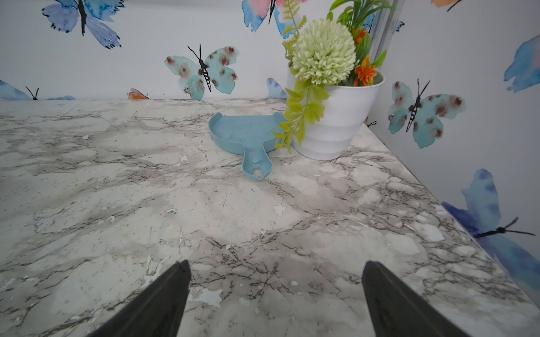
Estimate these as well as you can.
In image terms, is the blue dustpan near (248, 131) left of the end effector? yep
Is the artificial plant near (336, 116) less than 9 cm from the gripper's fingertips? nope
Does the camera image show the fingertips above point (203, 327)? Yep.
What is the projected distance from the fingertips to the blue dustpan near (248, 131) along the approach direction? 27.4 cm ahead.
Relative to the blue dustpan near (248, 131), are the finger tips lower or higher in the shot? The finger tips are lower in the shot.
